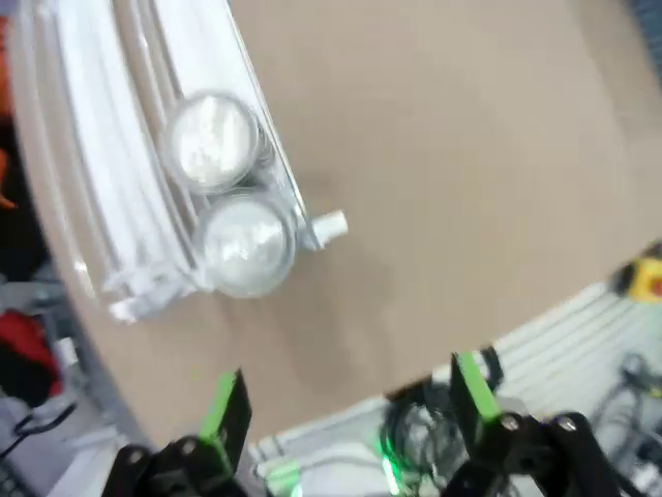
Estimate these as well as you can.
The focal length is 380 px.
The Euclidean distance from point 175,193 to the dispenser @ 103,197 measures 78 millimeters.
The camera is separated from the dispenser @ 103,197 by 320 millimeters.
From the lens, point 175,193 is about 329 millimeters away.
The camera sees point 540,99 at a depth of 342 millimeters.
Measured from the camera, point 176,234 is 331 millimeters away.
